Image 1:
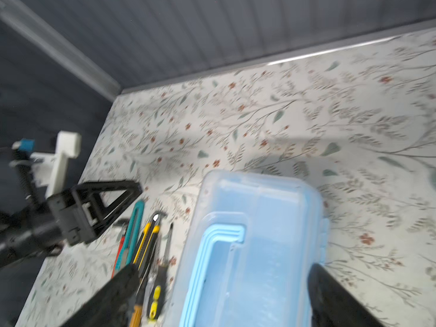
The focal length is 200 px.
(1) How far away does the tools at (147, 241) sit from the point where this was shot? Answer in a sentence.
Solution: The distance from the camera to the tools at (147, 241) is 42.3 centimeters.
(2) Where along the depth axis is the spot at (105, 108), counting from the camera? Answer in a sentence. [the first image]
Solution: The distance between the lens and the spot at (105, 108) is 78.0 centimeters.
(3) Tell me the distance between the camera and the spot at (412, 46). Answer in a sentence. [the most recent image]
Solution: The range from the camera to the spot at (412, 46) is 32.3 centimeters.
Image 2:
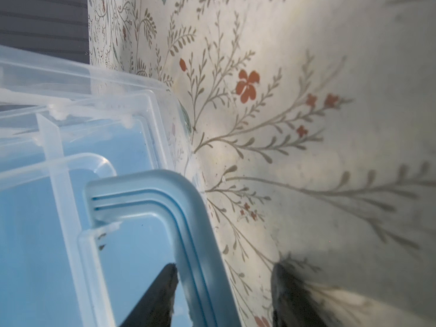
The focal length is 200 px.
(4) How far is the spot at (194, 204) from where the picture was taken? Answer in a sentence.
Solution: In camera coordinates, the spot at (194, 204) has a depth of 7.0 centimeters.
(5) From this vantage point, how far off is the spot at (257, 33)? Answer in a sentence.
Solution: The spot at (257, 33) appears at a camera distance of 7.8 centimeters.
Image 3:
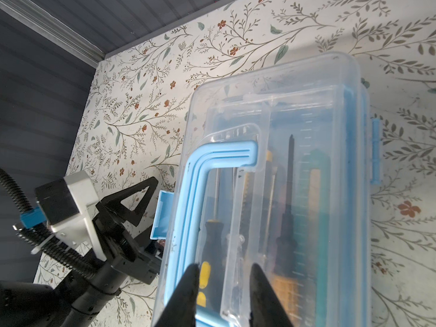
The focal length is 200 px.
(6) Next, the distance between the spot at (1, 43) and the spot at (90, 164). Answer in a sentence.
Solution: The spot at (90, 164) lies at a distance from the spot at (1, 43) of about 36.9 centimeters.
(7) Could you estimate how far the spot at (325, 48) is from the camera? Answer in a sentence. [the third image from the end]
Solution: The spot at (325, 48) sits 40.4 centimeters from the camera.
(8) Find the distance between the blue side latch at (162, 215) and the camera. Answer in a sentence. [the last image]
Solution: Seen from the camera, the blue side latch at (162, 215) lies at a depth of 23.1 centimeters.
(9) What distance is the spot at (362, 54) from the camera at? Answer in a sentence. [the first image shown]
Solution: The camera sees the spot at (362, 54) at a depth of 36.0 centimeters.
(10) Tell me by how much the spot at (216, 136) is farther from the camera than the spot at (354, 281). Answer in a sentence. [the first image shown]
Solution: Relative to the spot at (354, 281), the spot at (216, 136) is further back by 20.1 centimeters.
